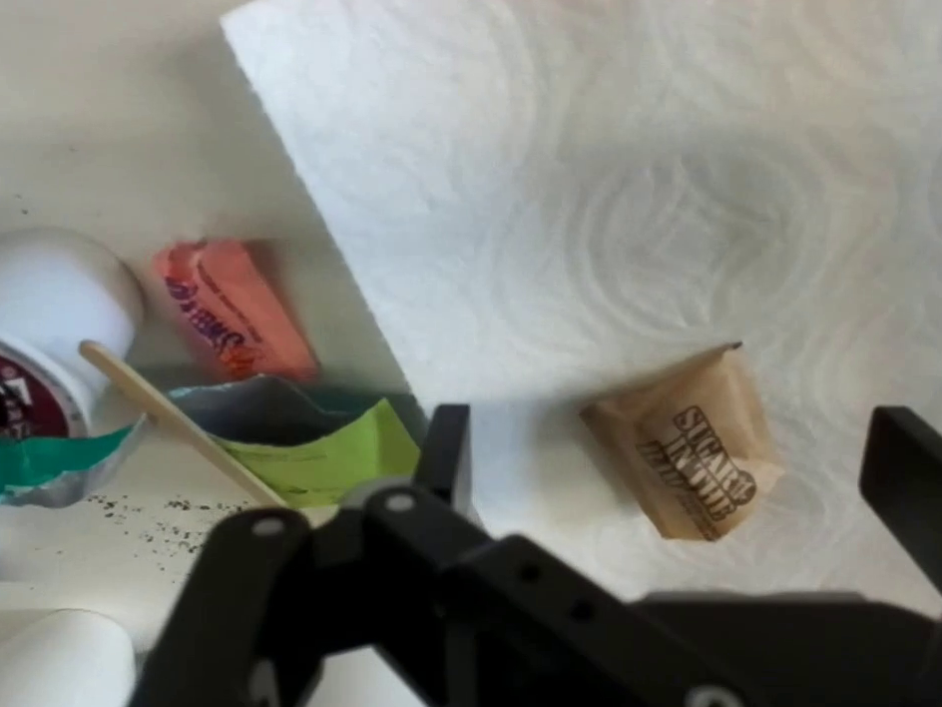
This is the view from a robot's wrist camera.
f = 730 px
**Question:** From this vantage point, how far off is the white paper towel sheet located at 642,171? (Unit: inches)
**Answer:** Approximately 6.5 inches.

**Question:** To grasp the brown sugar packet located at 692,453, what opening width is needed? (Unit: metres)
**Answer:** Approximately 0.043 metres.

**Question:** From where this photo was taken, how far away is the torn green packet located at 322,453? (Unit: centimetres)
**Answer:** The camera is 19.0 centimetres from the torn green packet located at 322,453.

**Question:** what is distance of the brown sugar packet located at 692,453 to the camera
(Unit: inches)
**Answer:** Looks like 7.8 inches.

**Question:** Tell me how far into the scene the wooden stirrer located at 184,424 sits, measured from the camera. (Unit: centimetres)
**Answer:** Close to 17.6 centimetres.

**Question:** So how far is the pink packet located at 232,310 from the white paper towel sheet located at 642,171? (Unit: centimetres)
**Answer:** Just about 10.7 centimetres.

